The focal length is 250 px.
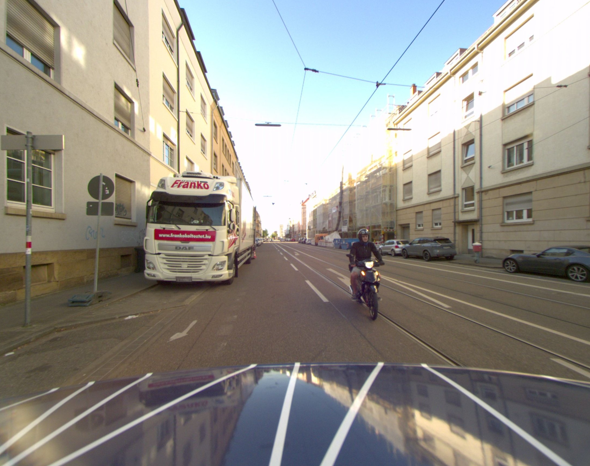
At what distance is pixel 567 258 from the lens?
8854 millimetres

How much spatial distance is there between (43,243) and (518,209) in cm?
2109

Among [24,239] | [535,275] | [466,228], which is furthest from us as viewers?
[466,228]

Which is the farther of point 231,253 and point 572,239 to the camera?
point 572,239

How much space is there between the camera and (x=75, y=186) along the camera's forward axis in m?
7.39

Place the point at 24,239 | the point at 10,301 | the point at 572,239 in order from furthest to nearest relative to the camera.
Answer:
the point at 572,239, the point at 24,239, the point at 10,301

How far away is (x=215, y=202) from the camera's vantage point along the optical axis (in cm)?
734

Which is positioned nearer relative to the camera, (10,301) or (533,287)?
(10,301)

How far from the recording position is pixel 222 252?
7150 millimetres

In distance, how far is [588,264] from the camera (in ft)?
26.8

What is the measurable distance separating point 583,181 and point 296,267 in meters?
14.0

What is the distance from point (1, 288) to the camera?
5.24 m

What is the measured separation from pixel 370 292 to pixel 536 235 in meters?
14.4

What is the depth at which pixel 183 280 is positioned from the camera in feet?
23.0

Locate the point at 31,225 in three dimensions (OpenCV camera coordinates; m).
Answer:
(-6.33, -0.18, 5.99)

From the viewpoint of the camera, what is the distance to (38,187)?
6.76 metres

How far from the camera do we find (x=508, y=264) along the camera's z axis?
10.8 meters

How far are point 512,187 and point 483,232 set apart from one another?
3234mm

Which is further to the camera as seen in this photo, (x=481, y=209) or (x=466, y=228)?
(x=466, y=228)

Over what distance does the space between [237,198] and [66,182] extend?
4.83m

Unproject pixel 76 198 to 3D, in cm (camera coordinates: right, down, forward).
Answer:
(-650, -102, 741)

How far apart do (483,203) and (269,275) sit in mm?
15299

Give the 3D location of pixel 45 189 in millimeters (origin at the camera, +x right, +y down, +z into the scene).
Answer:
(-6786, -1162, 6791)
